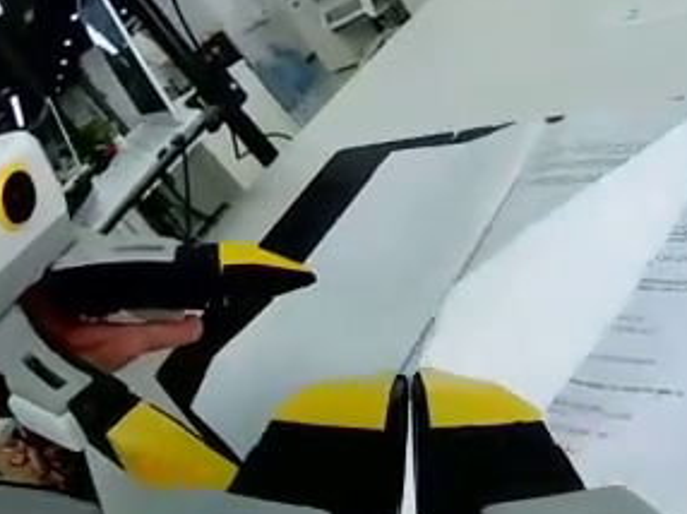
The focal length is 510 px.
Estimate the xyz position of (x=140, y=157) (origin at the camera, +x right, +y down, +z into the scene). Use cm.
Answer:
(-26.8, -12.0, 62.0)

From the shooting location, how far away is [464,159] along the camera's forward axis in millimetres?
373

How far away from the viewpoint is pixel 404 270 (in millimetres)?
327

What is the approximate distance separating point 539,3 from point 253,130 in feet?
1.50

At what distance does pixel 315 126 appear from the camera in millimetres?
703

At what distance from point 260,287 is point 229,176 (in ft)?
5.96

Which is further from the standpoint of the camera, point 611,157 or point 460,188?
point 460,188

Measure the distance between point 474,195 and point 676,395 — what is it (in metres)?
0.20

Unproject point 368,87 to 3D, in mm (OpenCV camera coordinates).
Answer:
(33, -231, 669)

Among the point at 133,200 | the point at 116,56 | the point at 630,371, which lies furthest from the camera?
the point at 116,56

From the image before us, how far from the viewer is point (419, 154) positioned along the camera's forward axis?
0.43 meters

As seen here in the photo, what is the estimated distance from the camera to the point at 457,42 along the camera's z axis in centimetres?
58.4

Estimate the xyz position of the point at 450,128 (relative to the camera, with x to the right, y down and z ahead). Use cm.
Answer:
(9.5, -11.3, 43.4)

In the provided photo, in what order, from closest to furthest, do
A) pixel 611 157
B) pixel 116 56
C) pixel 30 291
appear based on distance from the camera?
1. pixel 30 291
2. pixel 611 157
3. pixel 116 56

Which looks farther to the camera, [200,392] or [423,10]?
[423,10]

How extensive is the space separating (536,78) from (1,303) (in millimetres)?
418

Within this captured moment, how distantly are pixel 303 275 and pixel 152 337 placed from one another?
0.285ft

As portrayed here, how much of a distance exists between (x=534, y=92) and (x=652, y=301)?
252 millimetres

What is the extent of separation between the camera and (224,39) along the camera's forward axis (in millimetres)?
4036

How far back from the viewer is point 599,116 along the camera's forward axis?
0.946 feet

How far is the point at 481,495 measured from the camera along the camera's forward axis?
73mm

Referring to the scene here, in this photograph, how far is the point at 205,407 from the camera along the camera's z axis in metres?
0.36
